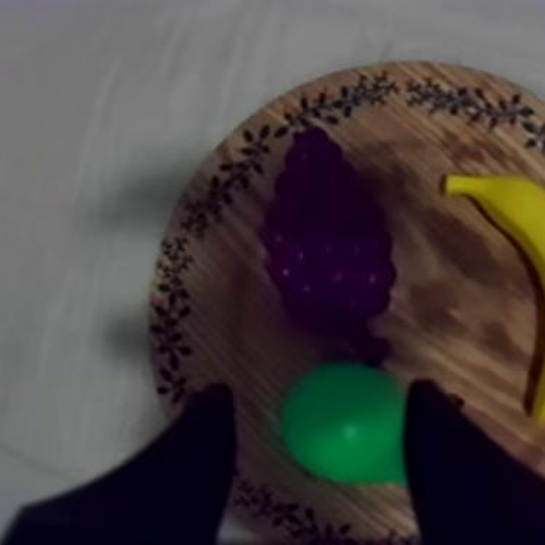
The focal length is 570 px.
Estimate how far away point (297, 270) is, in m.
0.272
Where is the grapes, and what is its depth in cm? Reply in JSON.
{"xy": [329, 247], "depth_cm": 26.8}
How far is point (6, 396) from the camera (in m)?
0.321
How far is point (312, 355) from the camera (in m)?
0.313
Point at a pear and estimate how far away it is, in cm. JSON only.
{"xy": [347, 421], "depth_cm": 25.6}
